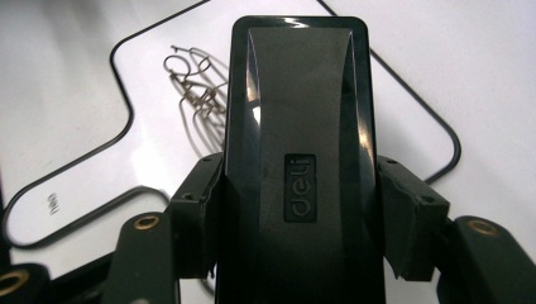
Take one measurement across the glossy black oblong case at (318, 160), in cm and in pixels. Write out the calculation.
True size ≈ 4.2 cm
Opposite edges: (225, 160), (374, 160)
Apparent size = 374 - 225 = 149 px
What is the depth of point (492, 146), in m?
0.15
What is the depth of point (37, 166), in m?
0.18
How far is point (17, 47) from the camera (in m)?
0.23
